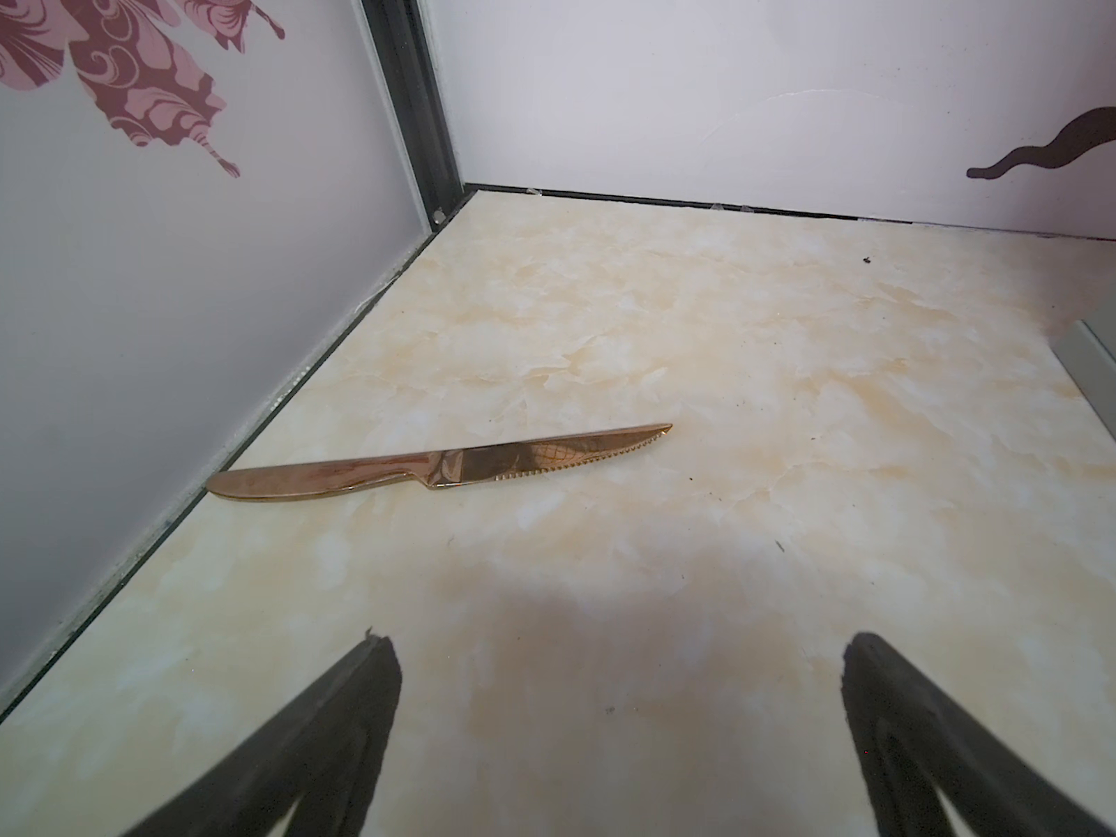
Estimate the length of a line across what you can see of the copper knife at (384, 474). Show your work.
True size ≈ 20.2 cm
Edge pixels: (210, 493), (645, 446)
Size in the image = √((645 − 210)² + (493 − 446)²) = 438 px
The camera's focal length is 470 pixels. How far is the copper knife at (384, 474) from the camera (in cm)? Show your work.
Depth = focal length × true size ÷ size in the image = 470 × 20.2 ÷ 438 = 21.7 cm
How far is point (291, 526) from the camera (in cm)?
20.5
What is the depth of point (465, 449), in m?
0.229
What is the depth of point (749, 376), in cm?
26.1
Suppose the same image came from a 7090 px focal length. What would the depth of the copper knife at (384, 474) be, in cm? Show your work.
Depth = focal length × true size ÷ size in the image = 7090 × 20.2 ÷ 438 = 327.0 cm
